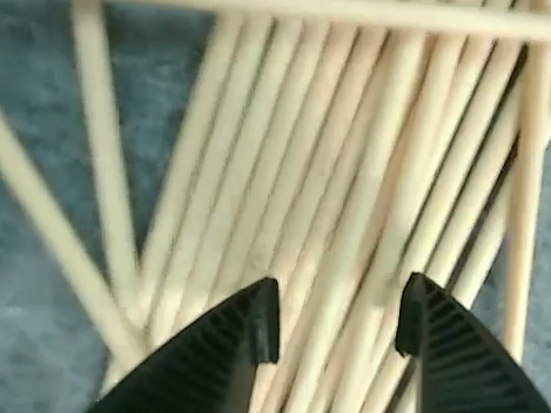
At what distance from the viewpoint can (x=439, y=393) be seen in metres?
0.087

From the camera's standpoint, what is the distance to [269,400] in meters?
0.133

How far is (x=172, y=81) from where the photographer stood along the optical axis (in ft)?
0.388

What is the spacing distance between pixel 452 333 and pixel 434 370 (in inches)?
0.46

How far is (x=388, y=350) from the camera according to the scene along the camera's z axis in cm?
13.7

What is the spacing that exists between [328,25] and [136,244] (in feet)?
0.219

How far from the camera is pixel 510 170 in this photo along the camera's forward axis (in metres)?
0.128

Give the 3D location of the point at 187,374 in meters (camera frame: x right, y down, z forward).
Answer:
(-0.015, 0.029, 0.095)

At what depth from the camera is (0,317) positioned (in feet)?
0.421

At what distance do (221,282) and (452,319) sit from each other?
0.054 meters

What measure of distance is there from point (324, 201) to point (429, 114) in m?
0.032

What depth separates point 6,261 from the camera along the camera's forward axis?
0.125m

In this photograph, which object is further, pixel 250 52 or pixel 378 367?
pixel 378 367

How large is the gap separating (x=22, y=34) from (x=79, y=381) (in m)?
0.080

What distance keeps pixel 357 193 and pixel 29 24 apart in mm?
79

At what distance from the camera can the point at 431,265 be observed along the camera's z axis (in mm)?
132

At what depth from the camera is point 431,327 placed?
0.102 m

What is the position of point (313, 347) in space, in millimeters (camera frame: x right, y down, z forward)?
(9, 35, 132)

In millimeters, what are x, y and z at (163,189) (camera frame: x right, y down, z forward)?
(-25, -4, 124)
